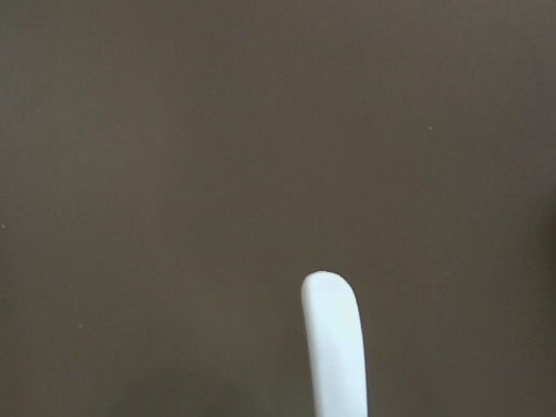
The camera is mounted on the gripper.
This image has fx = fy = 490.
How distant is pixel (x=10, y=97) from pixel (x=392, y=352) in meters? Digits only.

0.317

what is distance of pixel (x=536, y=409) to the camera
In meters, please. Digits only.

0.222

What distance is pixel (x=106, y=277) from the camera at in meters? Digits only.

0.320

Which object has the greater depth, pixel (x=10, y=97) or pixel (x=187, y=161)?

pixel (x=10, y=97)

Okay, pixel (x=392, y=352) versus pixel (x=192, y=291): which one's closer to the camera?

pixel (x=392, y=352)

Let me know whether pixel (x=456, y=242) is farther from the camera than 0.1 m. Write 1 for yes and 0 for no.

1

How far would I have to move to get from pixel (x=187, y=161) to pixel (x=456, y=242) in a straight line in meters? Digits only.

0.163

